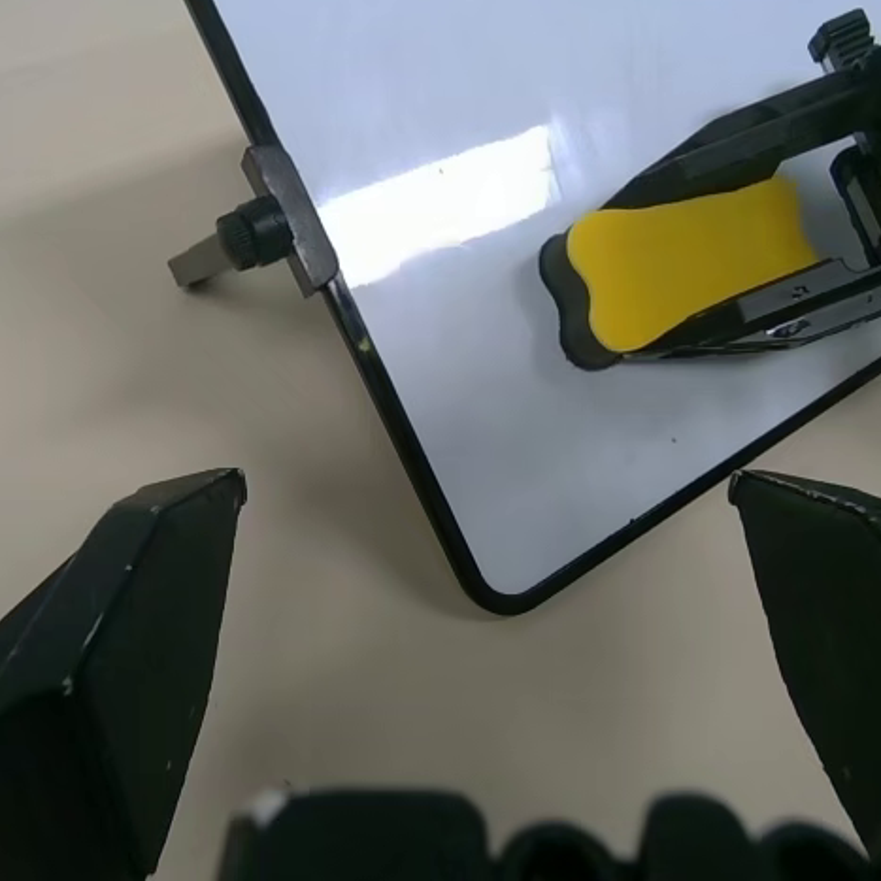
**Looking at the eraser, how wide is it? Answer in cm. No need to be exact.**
3 centimetres.

